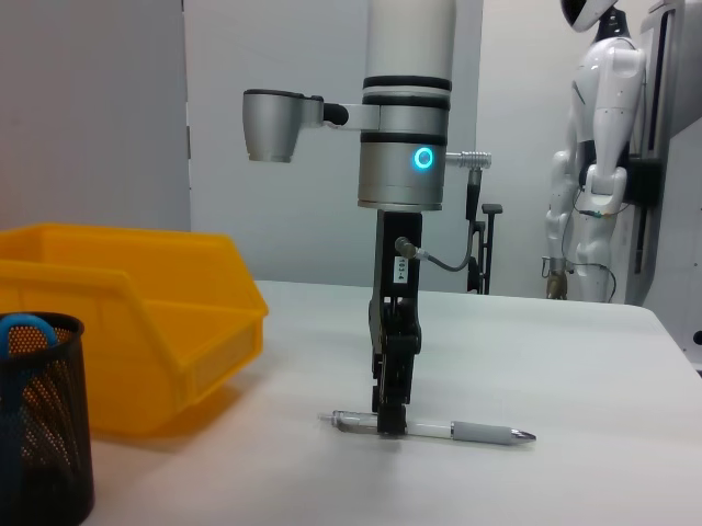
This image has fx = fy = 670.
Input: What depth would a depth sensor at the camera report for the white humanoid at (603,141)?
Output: 180.1 cm
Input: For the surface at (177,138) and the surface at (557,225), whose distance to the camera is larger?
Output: the surface at (557,225)
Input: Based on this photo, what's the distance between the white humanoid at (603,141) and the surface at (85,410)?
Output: 170.5 cm
